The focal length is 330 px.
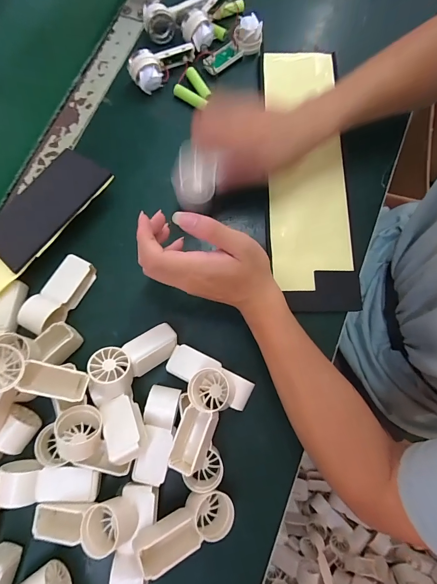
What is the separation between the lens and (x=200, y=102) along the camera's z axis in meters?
0.433

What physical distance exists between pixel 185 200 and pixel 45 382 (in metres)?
0.240

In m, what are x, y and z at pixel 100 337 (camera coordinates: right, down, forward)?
(-0.137, 0.052, 0.379)

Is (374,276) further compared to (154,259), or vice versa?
(374,276)

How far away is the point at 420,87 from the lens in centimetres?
37.2

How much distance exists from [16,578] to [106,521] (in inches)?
4.01

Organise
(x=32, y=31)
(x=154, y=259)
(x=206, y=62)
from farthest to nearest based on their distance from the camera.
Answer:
(x=32, y=31) → (x=206, y=62) → (x=154, y=259)

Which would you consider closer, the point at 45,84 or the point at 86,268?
the point at 86,268

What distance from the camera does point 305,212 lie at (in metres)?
0.417

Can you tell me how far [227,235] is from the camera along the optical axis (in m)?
0.292

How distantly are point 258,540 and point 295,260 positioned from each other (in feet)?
1.050

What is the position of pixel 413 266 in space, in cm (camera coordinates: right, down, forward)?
(22.8, -3.0, 38.3)

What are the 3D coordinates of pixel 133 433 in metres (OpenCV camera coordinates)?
(-0.078, 0.130, 0.302)

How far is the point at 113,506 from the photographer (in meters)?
0.308

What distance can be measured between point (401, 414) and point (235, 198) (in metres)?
0.377

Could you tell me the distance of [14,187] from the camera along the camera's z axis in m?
0.423

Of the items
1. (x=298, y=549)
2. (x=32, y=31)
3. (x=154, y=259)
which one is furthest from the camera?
(x=298, y=549)

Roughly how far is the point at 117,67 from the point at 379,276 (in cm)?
47.2

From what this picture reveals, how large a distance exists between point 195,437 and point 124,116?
40.4cm

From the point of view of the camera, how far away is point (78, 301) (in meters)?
0.378

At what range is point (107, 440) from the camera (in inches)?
11.84

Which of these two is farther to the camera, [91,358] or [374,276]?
[374,276]

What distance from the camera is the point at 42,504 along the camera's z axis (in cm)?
31.4
